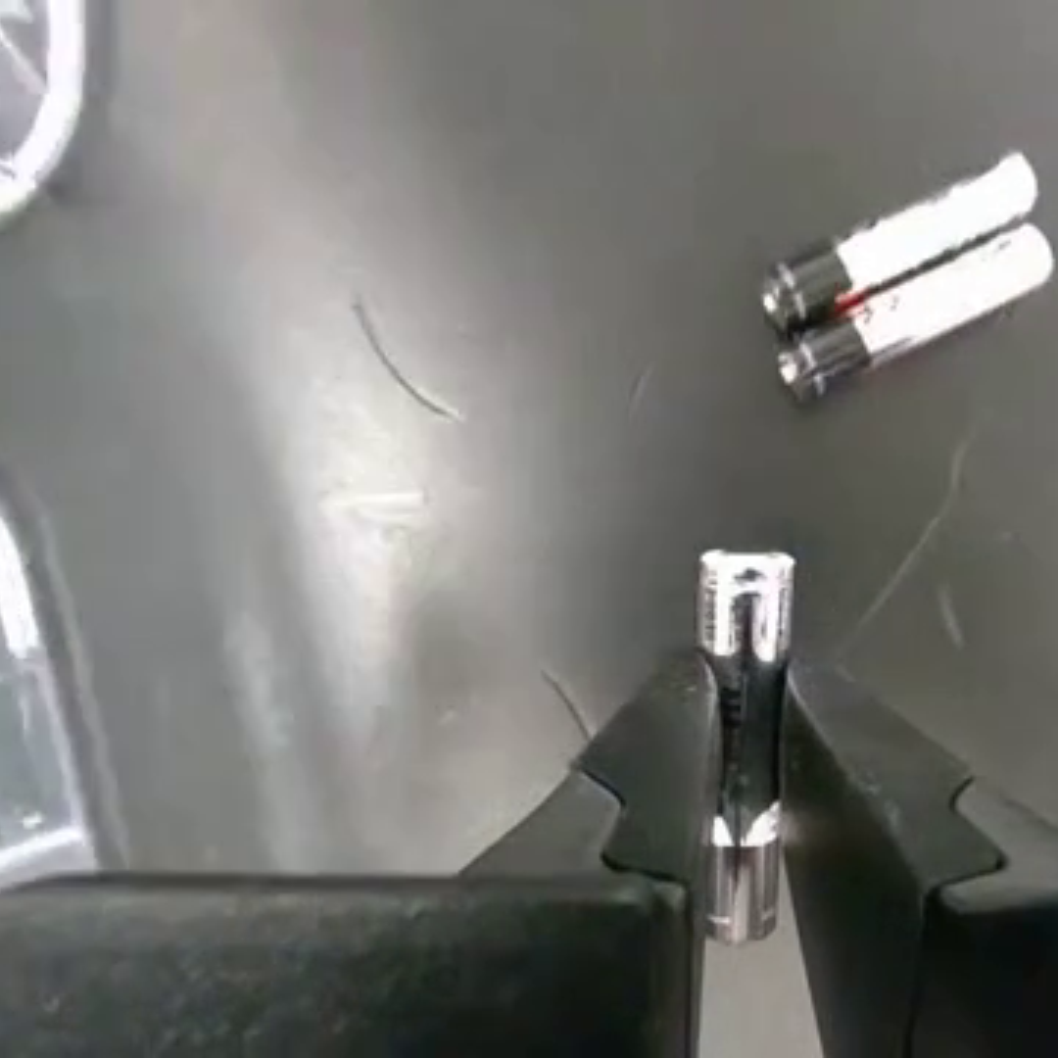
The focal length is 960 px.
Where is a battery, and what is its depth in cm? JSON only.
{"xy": [827, 280], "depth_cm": 15.0}
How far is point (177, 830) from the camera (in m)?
0.159
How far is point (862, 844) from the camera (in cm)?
6.9
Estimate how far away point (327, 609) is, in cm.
15.9
